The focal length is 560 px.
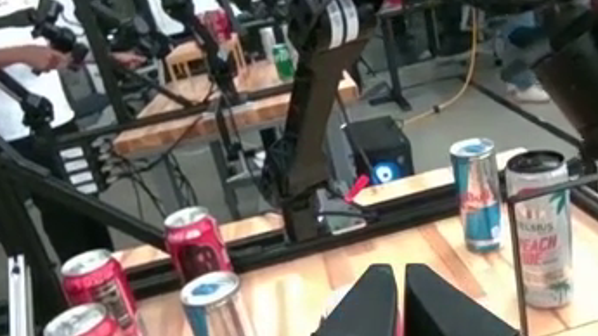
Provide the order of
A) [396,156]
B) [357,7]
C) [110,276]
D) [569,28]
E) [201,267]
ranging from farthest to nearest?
1. [396,156]
2. [201,267]
3. [110,276]
4. [357,7]
5. [569,28]

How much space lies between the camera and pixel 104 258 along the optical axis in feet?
2.115

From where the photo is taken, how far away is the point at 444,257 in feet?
2.275

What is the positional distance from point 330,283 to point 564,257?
11.40 inches

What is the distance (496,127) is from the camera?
3.088 meters

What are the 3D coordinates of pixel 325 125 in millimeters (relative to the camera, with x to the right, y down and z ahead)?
(32, -49, 668)

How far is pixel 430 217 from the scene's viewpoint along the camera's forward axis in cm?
78.7

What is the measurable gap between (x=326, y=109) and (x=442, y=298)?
562 mm

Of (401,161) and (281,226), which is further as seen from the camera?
(401,161)

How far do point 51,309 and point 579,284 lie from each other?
65.5 cm

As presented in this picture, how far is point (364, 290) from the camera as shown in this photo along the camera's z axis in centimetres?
9.1

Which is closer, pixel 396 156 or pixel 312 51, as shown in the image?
pixel 312 51

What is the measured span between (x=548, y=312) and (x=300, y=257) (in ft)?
1.153

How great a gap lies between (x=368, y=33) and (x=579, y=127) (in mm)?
269

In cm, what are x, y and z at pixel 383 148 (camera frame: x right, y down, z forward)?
(34.9, -7.9, 228.2)

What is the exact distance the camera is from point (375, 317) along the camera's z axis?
79 millimetres

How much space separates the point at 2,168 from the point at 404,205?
529mm

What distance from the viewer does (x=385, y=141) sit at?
2.328 m

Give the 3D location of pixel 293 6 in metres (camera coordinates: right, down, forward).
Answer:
(-0.003, -0.147, 0.526)

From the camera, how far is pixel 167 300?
76.9 centimetres

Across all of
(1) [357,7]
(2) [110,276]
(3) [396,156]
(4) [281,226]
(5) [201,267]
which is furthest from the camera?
(3) [396,156]

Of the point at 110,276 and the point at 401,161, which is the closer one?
the point at 110,276

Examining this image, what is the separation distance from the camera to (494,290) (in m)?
0.601
